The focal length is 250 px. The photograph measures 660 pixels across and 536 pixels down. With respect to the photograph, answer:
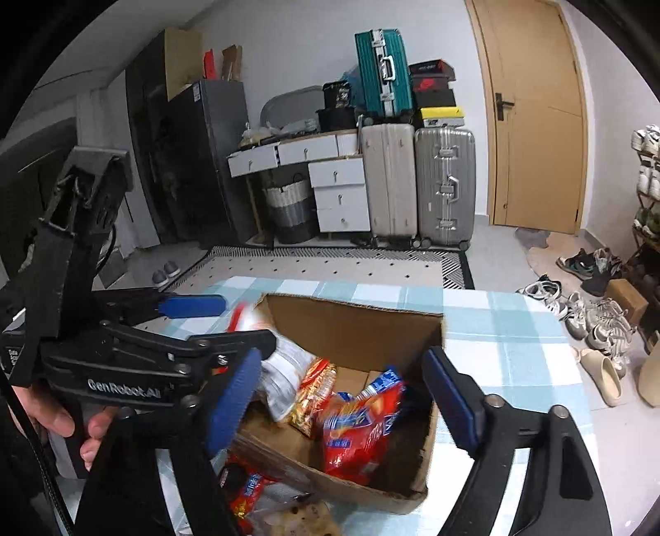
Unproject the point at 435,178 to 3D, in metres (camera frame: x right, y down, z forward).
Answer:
(0.526, -0.607, 1.258)

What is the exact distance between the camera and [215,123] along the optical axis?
4.739 ft

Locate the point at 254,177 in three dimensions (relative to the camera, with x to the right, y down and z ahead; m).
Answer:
(-0.686, -0.858, 1.768)

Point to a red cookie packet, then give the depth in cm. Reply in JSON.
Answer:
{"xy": [243, 491], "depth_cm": 15.2}

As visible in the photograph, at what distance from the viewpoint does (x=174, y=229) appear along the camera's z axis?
7.328ft

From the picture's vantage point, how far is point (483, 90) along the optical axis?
119.0 centimetres

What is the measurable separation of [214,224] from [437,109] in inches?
74.28

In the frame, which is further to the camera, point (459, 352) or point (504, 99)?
point (504, 99)

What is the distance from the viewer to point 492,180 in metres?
1.57

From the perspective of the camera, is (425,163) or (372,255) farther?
(372,255)

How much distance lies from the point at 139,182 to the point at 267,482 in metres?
3.15

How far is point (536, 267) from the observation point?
1.17m

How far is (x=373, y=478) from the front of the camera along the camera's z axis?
17.2 cm

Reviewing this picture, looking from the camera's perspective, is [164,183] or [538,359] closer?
[538,359]

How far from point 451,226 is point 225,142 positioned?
175.3cm

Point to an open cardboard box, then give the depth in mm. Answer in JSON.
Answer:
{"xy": [355, 326], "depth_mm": 252}

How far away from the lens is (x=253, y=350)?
10.6 centimetres

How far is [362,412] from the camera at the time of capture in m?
0.19

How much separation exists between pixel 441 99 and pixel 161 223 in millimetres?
2886
